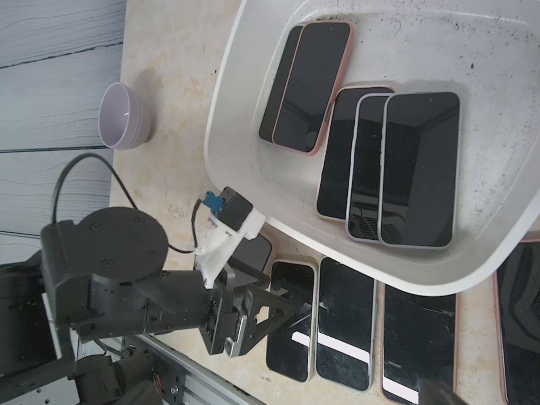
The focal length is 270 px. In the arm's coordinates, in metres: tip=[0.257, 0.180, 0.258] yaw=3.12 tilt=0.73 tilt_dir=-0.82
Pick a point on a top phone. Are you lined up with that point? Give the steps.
Top phone: pixel (421, 167)
Spot straight below the gripper: (406, 284)
Gap right in the image ≈ 0.016 m
Gap up in the image ≈ 0.117 m
Image right, in the arm's axes = (cos(yaw), sin(yaw)) = (cos(3.12), sin(3.12)) = (-1.000, 0.022)
Image up, in the arm's axes = (-sin(yaw), cos(yaw)) = (-0.022, -1.000)
Move = gap right × image right + gap up × image up = 0.016 × (-1.000, 0.022) + 0.117 × (-0.022, -1.000) = (-0.019, -0.117) m
New position = tip + move = (0.257, 0.180) + (-0.019, -0.117) = (0.238, 0.063) m
Distance to move = √((-0.019)² + (-0.117)²) = 0.119 m
Lined up (within 0.02 m)? 0.119 ≥ 0.02, so no
